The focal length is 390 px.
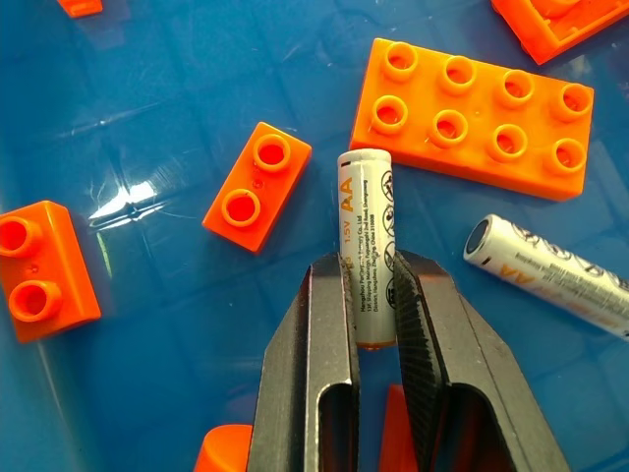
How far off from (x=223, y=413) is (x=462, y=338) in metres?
0.073

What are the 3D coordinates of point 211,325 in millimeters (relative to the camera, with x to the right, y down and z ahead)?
(-28, 26, 111)

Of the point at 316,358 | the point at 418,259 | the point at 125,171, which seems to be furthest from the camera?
the point at 125,171

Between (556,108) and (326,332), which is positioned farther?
(556,108)

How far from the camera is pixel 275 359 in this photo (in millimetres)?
65

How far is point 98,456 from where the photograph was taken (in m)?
0.104

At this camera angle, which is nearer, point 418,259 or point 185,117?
point 418,259

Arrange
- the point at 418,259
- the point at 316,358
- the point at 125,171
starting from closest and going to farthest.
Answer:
the point at 316,358
the point at 418,259
the point at 125,171

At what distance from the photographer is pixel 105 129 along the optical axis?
0.120 meters

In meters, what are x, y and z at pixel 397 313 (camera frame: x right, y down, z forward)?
(0.020, 0.018, 0.089)

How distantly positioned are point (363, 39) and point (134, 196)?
0.087m

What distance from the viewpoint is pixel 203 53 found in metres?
0.124

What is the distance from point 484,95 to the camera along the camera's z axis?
0.362ft

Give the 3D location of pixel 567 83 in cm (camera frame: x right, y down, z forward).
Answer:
(7.4, -4.4, 11.0)

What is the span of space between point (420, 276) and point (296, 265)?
0.044 meters

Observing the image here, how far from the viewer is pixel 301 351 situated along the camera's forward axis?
0.065 m

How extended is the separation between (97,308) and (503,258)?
11.2cm

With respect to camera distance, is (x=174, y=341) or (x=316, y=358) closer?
(x=316, y=358)

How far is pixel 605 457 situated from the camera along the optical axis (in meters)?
0.109

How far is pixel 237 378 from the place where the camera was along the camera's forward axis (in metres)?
0.109

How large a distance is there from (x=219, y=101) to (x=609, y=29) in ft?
0.420

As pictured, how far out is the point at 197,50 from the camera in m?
0.124

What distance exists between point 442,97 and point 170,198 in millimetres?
85
